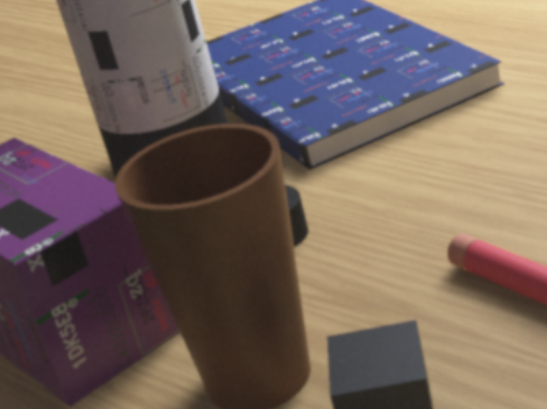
Query: Camera distance of the cube near (381, 394)?
Result: Approximately 425 mm.
Query: Distance of the book near (343, 75) from camera < 440 mm? True or false?
Result: False.
Query: Is the cup near (224, 259) less than 600 mm out from the lens? True or false?
Result: True.
Query: How far into the scene is the spot at (450, 258), counting from the camera?
Result: Approximately 534 mm.
Query: What's the depth of the box near (41, 266) in this frame?
Result: Approximately 487 mm.
Query: how far the cube near (381, 394) from the book near (343, 75)
Result: Approximately 335 mm.
Query: What distance separates the spot at (153, 160) from the camera?
Result: Approximately 473 mm.
Query: I need to know which is nearer the camera, the spot at (205, 21) or the spot at (263, 188).
Result: The spot at (263, 188).
